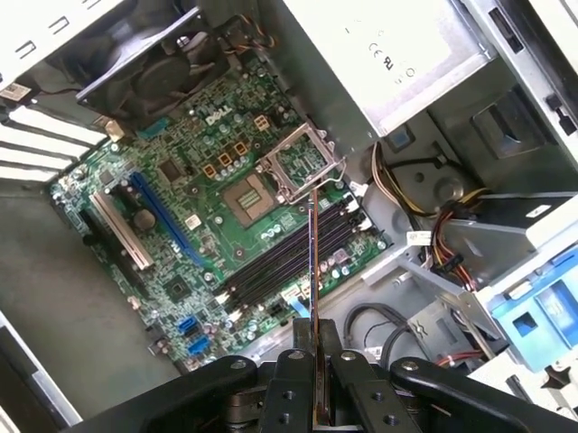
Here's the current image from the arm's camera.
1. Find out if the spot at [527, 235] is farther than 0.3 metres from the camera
no
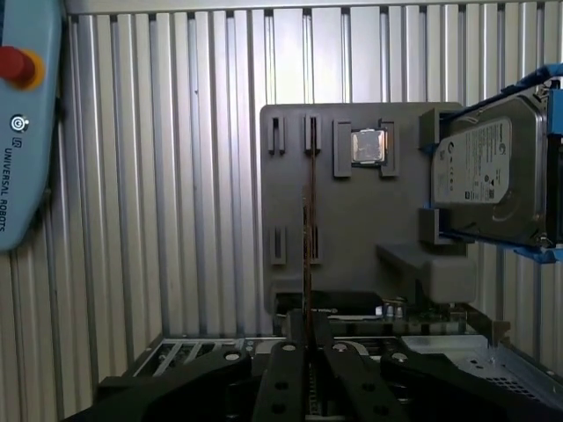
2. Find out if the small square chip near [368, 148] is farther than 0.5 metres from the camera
no
